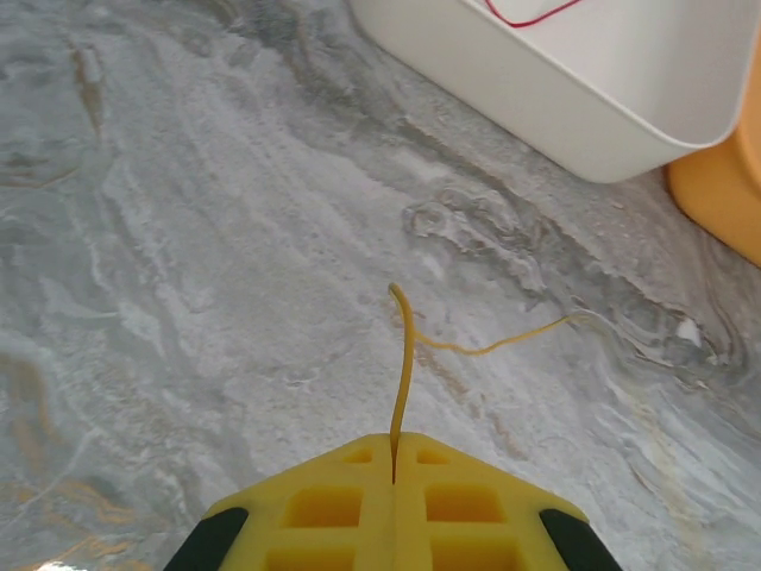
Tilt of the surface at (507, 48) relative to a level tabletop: 84 degrees
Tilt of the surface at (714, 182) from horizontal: 76 degrees
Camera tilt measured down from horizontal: 69 degrees
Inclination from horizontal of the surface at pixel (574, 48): 1 degree
